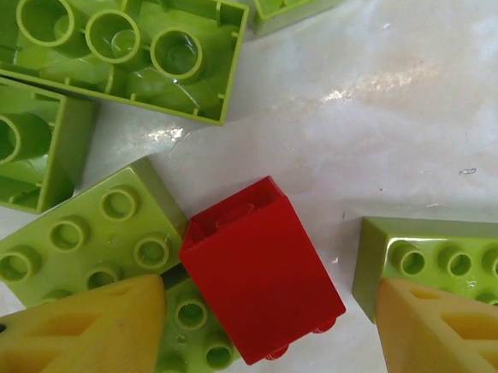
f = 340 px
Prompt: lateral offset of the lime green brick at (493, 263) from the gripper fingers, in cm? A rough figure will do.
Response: 7cm right, approximately.

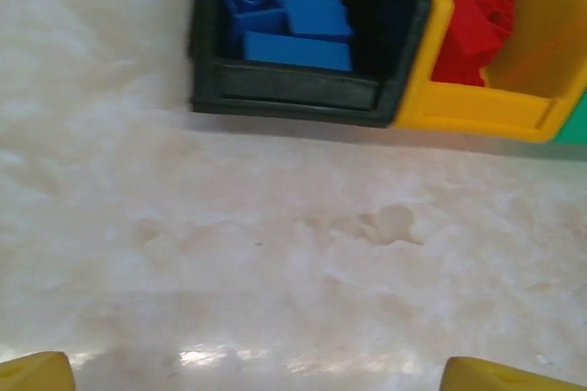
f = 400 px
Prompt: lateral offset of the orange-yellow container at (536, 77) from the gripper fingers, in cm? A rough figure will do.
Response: 19cm right, approximately.

